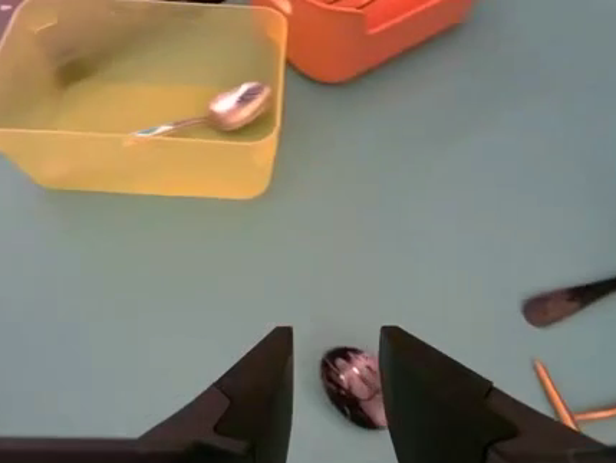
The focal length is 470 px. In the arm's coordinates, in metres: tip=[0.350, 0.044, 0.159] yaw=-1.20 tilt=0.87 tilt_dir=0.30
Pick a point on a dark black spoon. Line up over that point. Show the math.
Dark black spoon: at (352, 388)
Going straight down, the gripper lands at: (290, 448)
Offset right in the picture ≈ 0.033 m
Offset up in the picture ≈ 0.028 m
Picture right, in the arm's axes = (cos(yaw), sin(yaw)) = (cos(-1.20), sin(-1.20)) = (0.362, -0.932)
Picture up, in the arm's axes = (-sin(yaw), cos(yaw)) = (0.932, 0.362)
Move = offset right × picture right + offset up × picture up = 0.033 × (0.362, -0.932) + 0.028 × (0.932, 0.362) = (0.038, -0.021) m
Goal = tip + move = (0.350, 0.044) + (0.038, -0.021) = (0.388, 0.023) m
Length of the move = √(0.038² + (-0.021)²) = 0.043 m
Lined up to begin with (within 0.02 m)? 0.043 ≥ 0.02, so no
